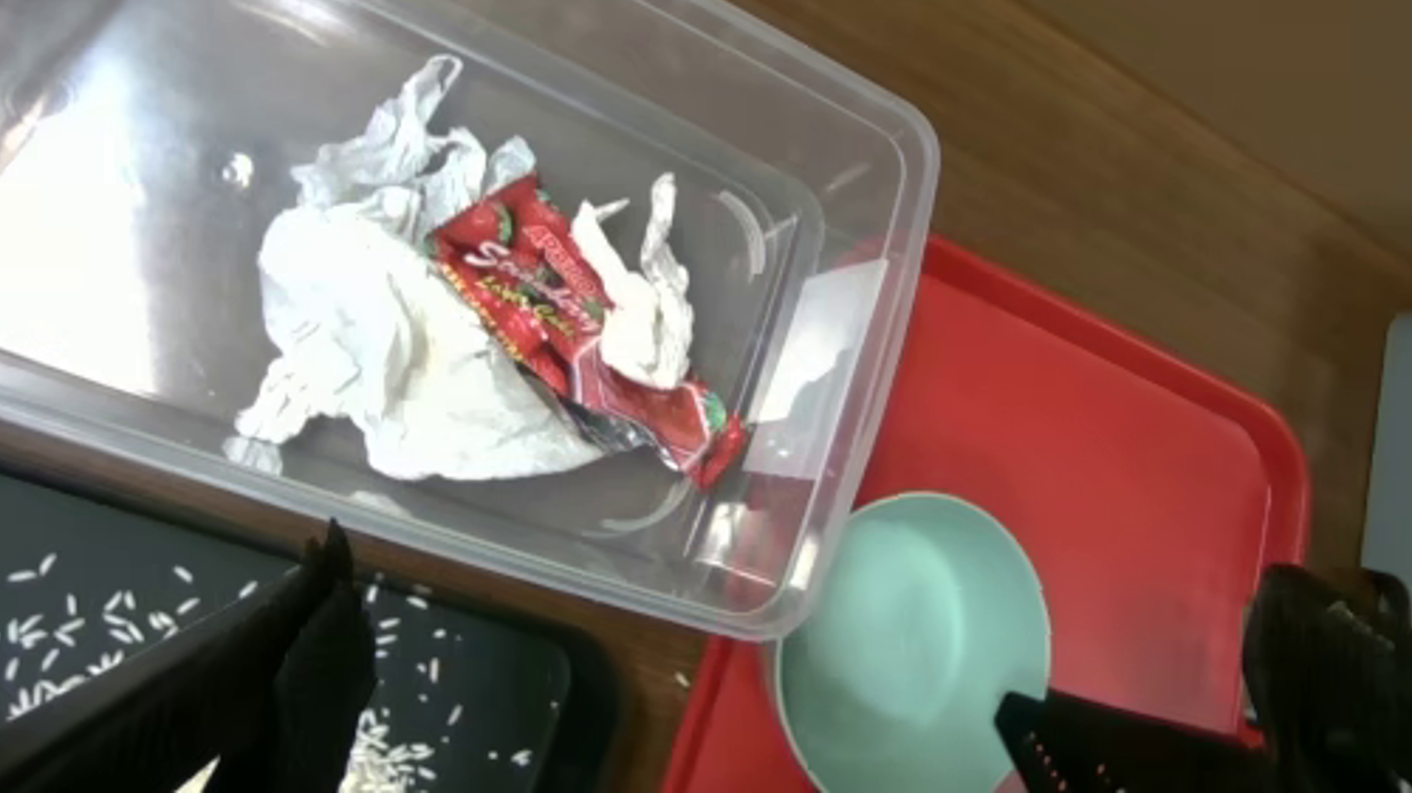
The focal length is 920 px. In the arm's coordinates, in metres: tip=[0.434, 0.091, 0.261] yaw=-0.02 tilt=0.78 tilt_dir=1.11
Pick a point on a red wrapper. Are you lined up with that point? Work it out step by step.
Red wrapper: at (569, 314)
Spot straight below the gripper: (520, 529)
Offset right in the image ≈ 0.008 m
Offset up in the image ≈ 0.076 m
Image right, in the arm's axes = (cos(yaw), sin(yaw)) = (cos(-0.02), sin(-0.02)) = (1.000, -0.020)
Image up, in the arm's axes = (-sin(yaw), cos(yaw)) = (0.020, 1.000)
Move = offset right × image right + offset up × image up = 0.008 × (1.000, -0.020) + 0.076 × (0.020, 1.000) = (0.010, 0.076) m
Target = tip + move = (0.434, 0.091) + (0.010, 0.076) = (0.444, 0.167) m
Distance to move = √(0.010² + 0.076²) = 0.077 m
Lined up (within 0.02 m)? 0.077 ≥ 0.02, so no
